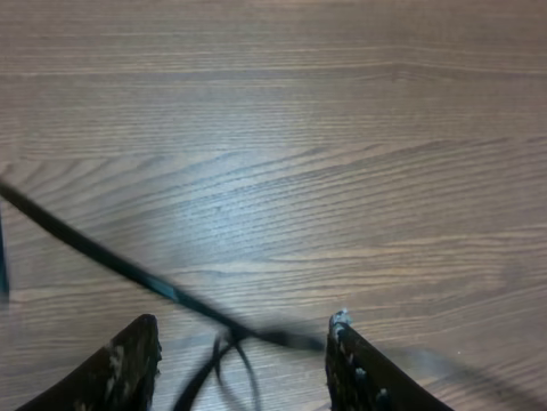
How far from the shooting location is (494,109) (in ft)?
1.683

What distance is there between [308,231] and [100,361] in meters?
0.366

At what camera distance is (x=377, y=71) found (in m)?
0.469

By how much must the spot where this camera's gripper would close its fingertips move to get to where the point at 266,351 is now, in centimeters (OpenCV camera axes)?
(-0.1, 12.3, 30.4)

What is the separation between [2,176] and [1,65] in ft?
0.371

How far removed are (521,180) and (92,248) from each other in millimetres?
539

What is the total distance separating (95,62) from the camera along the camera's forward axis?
37.7cm

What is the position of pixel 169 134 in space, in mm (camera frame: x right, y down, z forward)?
(-113, -77, 392)

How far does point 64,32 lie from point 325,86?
29.3cm

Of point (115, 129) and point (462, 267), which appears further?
point (462, 267)

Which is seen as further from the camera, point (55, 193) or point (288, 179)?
point (288, 179)

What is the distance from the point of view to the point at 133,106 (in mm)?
384

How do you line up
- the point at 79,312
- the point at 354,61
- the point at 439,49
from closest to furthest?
the point at 79,312, the point at 354,61, the point at 439,49

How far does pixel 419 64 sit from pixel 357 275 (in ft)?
0.925

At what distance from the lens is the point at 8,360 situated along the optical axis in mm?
330

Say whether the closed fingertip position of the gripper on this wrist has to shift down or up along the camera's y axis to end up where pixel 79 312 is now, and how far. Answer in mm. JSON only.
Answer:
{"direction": "down", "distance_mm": 72}

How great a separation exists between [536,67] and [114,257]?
23.87 inches

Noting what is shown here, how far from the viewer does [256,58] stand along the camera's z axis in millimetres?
427

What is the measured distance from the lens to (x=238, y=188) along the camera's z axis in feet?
1.335

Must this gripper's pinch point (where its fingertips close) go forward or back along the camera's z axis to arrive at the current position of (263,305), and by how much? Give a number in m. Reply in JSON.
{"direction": "forward", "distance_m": 0.308}

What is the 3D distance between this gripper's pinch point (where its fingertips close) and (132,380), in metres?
0.030

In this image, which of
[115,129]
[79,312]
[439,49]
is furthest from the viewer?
[439,49]

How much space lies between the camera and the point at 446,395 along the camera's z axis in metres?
0.454

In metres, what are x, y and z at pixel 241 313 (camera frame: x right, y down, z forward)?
(-0.035, 0.115, 0.395)

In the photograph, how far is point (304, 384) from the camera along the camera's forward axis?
408 mm

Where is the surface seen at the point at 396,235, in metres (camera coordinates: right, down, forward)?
(0.146, 0.036, 0.455)

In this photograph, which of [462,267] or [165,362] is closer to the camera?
[165,362]
